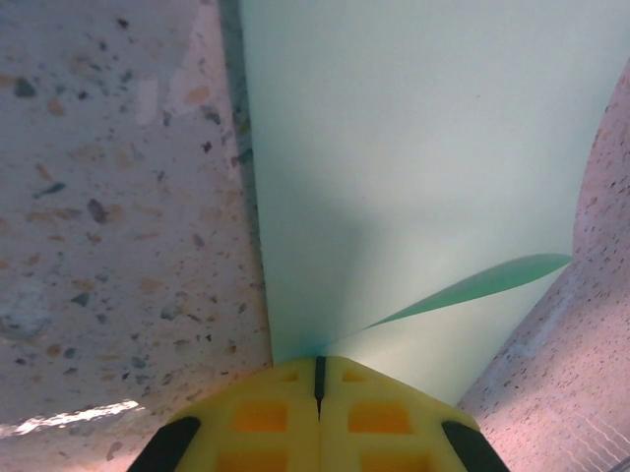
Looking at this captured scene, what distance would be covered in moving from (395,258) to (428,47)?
4.4 cm

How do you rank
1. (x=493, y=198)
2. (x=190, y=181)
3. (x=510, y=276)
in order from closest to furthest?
(x=190, y=181) → (x=493, y=198) → (x=510, y=276)

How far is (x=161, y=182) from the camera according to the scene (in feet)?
0.185

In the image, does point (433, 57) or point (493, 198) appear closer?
point (433, 57)

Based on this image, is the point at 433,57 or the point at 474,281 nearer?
the point at 433,57

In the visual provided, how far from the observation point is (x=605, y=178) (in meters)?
0.119

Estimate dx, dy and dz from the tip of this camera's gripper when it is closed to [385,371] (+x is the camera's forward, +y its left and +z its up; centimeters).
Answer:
(1.5, -1.9, -0.4)

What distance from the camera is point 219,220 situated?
0.209ft

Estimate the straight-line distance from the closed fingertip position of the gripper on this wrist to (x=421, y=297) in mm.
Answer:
33

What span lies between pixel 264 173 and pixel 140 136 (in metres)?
0.020

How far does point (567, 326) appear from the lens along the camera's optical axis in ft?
0.535

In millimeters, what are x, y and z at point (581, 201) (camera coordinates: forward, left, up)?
(118, -83, 11)

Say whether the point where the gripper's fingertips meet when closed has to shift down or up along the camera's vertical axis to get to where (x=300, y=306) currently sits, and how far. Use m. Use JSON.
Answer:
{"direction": "up", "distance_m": 0.019}

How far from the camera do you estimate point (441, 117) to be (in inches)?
2.99

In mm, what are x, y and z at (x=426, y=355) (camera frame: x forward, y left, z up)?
(115, -34, -36)

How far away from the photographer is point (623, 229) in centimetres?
14.3

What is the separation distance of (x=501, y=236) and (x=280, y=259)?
66 millimetres

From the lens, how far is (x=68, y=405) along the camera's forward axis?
0.066m

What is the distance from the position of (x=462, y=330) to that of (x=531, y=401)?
106mm

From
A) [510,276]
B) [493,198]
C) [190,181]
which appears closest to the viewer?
[190,181]

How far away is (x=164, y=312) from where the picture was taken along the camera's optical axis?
0.067 m

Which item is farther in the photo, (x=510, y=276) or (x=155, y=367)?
(x=510, y=276)

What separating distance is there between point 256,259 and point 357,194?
23 millimetres

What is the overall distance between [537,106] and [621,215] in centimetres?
7.9

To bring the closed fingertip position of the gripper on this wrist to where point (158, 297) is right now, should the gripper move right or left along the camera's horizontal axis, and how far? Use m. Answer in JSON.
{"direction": "left", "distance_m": 0.028}

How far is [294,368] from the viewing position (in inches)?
3.22

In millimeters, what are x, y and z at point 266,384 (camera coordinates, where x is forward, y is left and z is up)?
(74, 9, -29)
